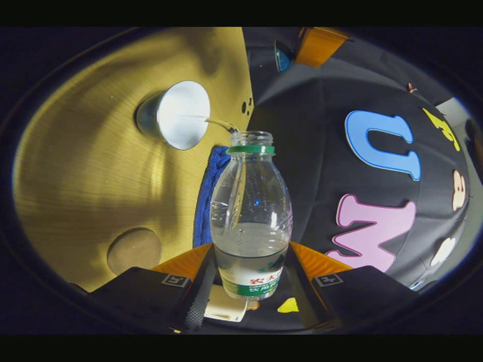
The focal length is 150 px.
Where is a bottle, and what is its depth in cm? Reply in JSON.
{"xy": [251, 207], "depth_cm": 10.1}
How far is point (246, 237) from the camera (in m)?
0.102
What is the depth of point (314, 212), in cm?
46.7
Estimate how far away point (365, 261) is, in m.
0.358
